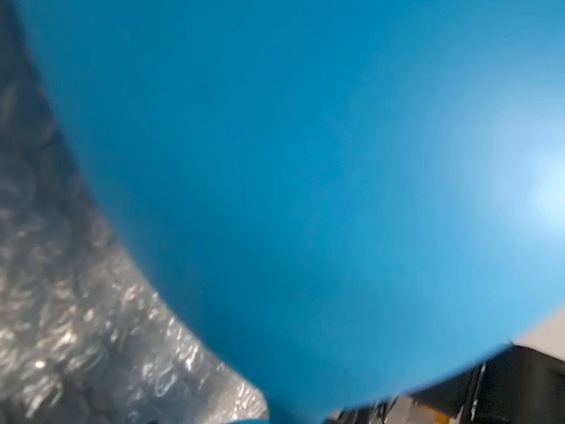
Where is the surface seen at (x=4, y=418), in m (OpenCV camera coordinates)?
(-0.050, 0.035, 0.069)

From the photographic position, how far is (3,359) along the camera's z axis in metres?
0.065

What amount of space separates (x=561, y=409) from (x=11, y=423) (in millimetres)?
427

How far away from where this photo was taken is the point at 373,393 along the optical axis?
7.3 centimetres

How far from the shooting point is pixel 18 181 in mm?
60

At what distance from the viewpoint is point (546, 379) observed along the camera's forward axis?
0.386 metres

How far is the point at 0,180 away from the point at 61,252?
17mm

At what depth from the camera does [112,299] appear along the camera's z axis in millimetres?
84

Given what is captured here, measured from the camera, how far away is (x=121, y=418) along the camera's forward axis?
9.7 cm

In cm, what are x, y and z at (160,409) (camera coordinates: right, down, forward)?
(-3.4, 5.1, 11.1)

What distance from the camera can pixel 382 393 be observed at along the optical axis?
7.3cm

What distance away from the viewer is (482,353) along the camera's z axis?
0.228ft

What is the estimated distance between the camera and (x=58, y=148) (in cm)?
6.5

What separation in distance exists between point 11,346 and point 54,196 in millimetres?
26

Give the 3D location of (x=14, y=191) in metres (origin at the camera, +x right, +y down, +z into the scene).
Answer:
(-0.043, -0.003, 0.060)

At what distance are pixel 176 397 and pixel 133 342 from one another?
3.1 centimetres
